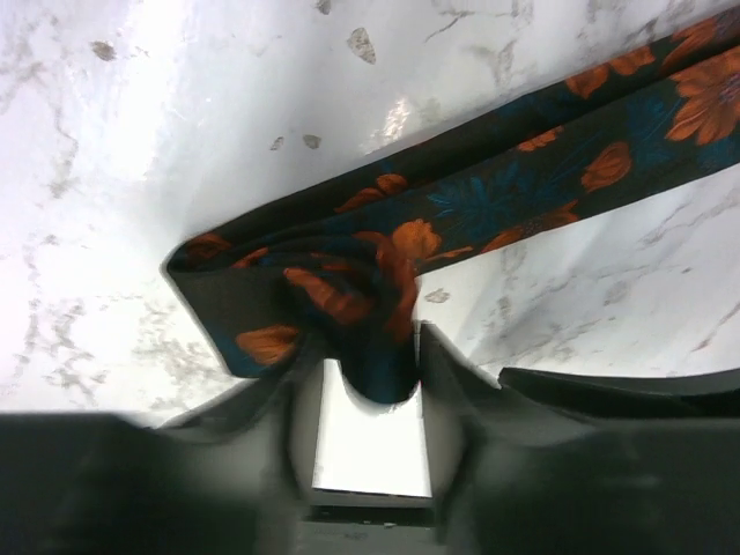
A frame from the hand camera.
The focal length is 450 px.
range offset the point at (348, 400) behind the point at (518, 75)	69 mm
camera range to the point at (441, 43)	144 mm
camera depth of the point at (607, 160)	164 mm
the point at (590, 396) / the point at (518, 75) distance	124 mm
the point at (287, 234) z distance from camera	161 mm
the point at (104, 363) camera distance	184 mm
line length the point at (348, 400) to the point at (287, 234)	100 mm
